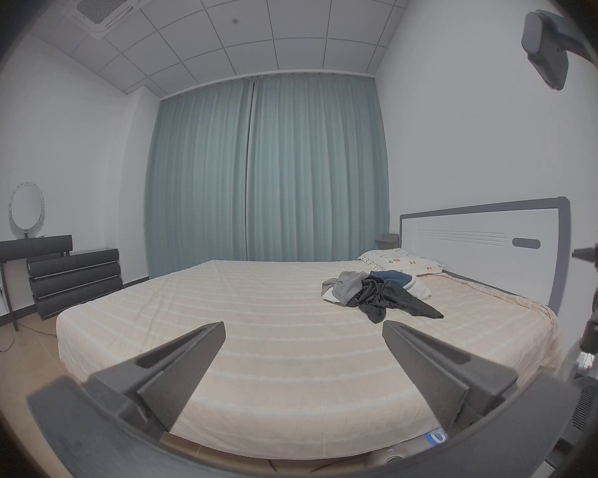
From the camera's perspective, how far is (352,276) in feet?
2.486

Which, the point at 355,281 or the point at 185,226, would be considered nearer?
the point at 355,281

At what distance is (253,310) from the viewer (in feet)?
2.077

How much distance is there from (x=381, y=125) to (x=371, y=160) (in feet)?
1.765

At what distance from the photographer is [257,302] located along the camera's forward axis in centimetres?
71.0

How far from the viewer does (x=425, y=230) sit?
1.194 metres

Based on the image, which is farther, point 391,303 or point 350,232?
point 350,232

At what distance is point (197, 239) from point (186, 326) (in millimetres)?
1776

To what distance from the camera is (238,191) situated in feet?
6.316

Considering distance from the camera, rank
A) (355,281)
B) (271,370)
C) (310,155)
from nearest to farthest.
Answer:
(271,370) → (355,281) → (310,155)

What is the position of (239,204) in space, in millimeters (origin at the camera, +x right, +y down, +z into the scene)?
(-701, -405, 1934)

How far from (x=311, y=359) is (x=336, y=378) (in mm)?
82

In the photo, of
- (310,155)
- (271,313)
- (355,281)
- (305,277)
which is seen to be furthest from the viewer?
(310,155)

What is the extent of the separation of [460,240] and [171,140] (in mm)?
3343

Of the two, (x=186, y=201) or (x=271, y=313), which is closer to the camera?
(x=271, y=313)

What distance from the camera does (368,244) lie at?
1.987 meters

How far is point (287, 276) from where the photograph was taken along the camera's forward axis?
1124 millimetres

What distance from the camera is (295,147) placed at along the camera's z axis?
6.174 feet

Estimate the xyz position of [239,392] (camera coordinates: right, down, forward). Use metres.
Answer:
(-0.121, 0.306, 0.260)

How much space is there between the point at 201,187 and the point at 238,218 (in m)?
0.650

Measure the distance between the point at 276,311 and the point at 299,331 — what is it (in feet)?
0.516

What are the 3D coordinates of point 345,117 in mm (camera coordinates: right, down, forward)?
(583, -1522, 1841)

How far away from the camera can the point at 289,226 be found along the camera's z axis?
1939 millimetres
